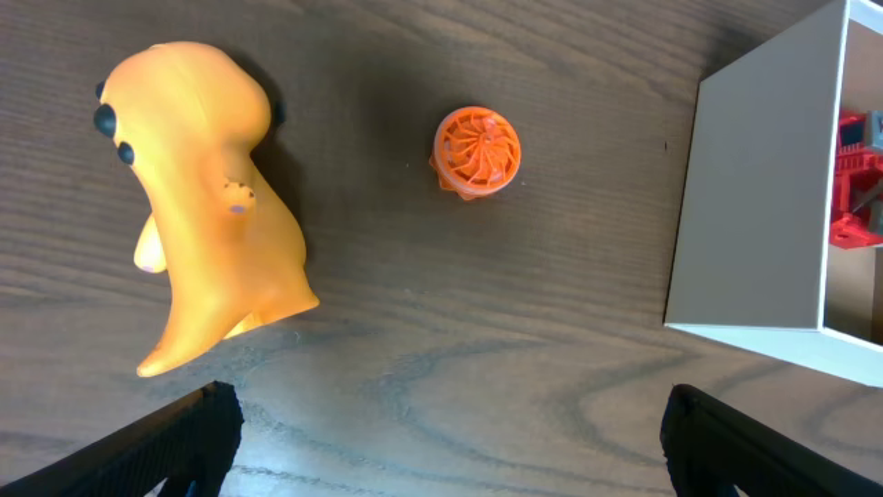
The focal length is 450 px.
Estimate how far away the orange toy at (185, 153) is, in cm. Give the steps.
Real size ~ 13.0 cm
Opposite edges: (160, 44), (228, 337)
Size in the image = sqrt((228 - 160)**2 + (337 - 44)**2) = 301 px
Distance = focal length * real size / size in the image = 450 * 13.0 / 301 = 19.4 cm
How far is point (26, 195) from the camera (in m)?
0.220
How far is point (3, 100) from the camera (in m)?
0.223
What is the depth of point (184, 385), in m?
0.227
